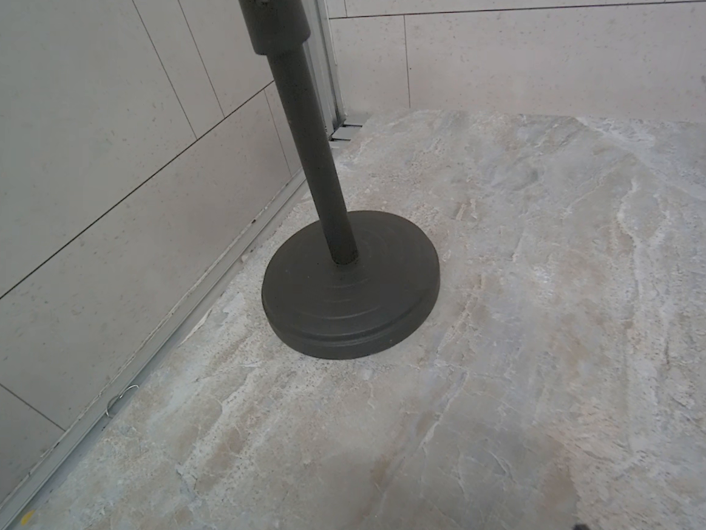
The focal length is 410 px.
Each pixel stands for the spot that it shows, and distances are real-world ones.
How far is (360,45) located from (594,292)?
1.063 feet

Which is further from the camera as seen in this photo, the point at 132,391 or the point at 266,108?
the point at 266,108

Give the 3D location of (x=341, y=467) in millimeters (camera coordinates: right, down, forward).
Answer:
(-5, 87, 178)

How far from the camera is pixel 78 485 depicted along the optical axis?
0.20 meters

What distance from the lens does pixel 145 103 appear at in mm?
300

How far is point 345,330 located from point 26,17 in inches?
8.82

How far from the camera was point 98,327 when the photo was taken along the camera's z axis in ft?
0.93

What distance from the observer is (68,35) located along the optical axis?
257 mm

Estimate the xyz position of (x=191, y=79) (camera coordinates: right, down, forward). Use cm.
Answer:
(-11.7, -12.4, 32.7)

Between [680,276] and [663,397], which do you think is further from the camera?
[680,276]

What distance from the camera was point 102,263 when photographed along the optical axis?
28.4 centimetres

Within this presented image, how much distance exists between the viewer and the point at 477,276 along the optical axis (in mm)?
243

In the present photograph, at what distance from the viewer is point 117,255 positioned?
11.51 inches

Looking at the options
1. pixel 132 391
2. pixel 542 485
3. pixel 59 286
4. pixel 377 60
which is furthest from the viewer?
pixel 377 60

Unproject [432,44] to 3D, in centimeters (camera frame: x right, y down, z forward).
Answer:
(7.5, -18.7, 39.5)

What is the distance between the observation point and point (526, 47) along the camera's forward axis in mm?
361

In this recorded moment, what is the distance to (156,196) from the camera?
31.2 cm

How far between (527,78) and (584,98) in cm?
5.2

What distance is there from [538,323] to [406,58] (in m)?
0.30

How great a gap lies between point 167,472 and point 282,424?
0.190ft

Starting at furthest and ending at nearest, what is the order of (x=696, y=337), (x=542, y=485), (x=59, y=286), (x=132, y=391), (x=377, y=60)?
(x=377, y=60)
(x=59, y=286)
(x=132, y=391)
(x=696, y=337)
(x=542, y=485)

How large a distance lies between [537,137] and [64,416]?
395 mm

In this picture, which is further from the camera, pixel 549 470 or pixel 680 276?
pixel 680 276
